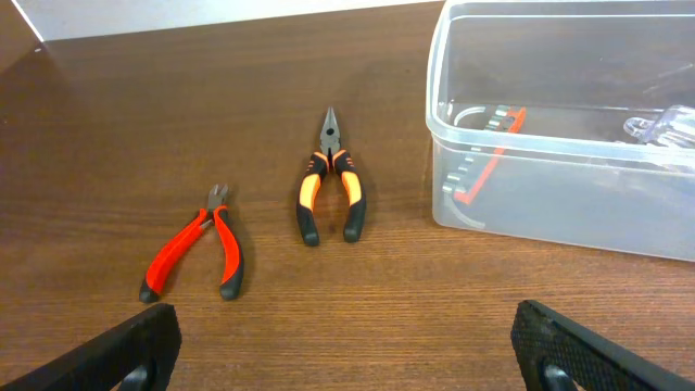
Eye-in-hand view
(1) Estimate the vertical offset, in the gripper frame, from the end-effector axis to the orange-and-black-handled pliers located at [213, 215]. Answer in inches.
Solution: Down: 2.7 inches
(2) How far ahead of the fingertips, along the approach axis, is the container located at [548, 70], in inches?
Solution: 10.4 inches
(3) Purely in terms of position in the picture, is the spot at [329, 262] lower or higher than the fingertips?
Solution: Higher
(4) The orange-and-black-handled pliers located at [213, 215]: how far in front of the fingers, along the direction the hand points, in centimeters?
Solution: 17.9 centimeters
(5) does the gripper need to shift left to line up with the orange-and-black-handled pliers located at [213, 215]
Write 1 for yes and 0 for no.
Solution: 1
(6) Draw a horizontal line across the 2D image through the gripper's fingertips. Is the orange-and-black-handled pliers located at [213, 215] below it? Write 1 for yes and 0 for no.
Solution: 0
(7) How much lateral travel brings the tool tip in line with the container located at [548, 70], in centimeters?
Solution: Right: 18.1 centimeters
